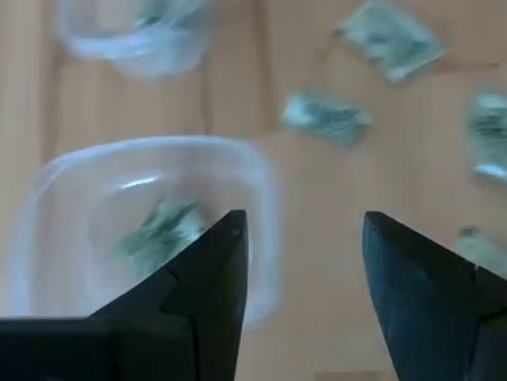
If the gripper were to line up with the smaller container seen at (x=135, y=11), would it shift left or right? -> Left.
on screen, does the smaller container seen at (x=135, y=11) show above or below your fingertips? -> Above.
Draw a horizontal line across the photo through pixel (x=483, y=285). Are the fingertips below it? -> No.
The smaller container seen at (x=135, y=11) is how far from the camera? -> About 31.4 cm.
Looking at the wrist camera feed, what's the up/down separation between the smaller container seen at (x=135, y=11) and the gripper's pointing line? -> Up: 4.7 cm.
